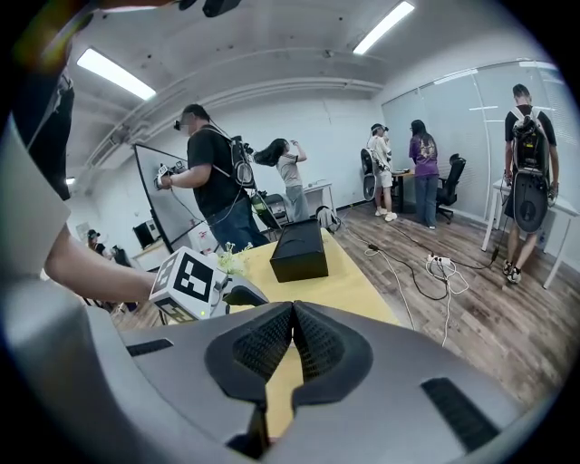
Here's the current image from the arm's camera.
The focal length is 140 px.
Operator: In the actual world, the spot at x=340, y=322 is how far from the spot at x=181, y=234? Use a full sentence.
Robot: The spot at x=181, y=234 lies at a distance from the spot at x=340, y=322 of about 1.69 m.
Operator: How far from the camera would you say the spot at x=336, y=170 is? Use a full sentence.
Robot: The spot at x=336, y=170 sits 3.19 m from the camera.
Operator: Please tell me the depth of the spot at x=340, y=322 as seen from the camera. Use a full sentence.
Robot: Measured from the camera, the spot at x=340, y=322 is 0.07 m away.
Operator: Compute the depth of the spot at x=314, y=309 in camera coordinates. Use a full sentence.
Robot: From the lens, the spot at x=314, y=309 is about 0.09 m away.
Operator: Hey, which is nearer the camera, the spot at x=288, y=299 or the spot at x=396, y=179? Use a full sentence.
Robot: Between the spot at x=288, y=299 and the spot at x=396, y=179, the lens is nearest to the spot at x=288, y=299.
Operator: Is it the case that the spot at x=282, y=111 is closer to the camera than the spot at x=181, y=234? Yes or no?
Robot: No
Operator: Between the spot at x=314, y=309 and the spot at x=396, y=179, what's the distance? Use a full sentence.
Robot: The estimated distance from the spot at x=396, y=179 to the spot at x=314, y=309 is 3.71 m.
